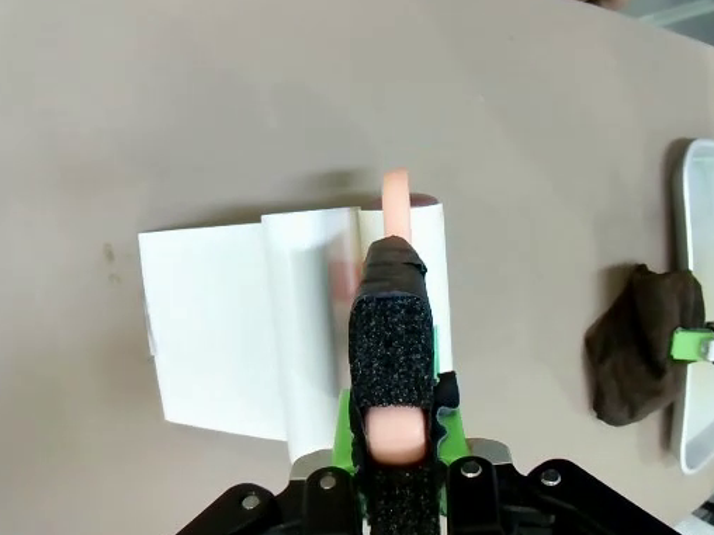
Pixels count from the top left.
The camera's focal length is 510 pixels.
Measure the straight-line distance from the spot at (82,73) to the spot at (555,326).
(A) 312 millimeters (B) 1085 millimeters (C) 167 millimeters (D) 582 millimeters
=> A
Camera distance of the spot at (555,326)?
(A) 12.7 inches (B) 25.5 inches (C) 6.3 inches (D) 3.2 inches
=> A
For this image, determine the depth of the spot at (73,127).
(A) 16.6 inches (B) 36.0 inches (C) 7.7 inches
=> C
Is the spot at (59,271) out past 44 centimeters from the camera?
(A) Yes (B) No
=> B
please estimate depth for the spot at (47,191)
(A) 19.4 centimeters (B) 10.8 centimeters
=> A
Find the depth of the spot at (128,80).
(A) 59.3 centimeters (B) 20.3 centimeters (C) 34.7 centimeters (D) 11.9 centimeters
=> B
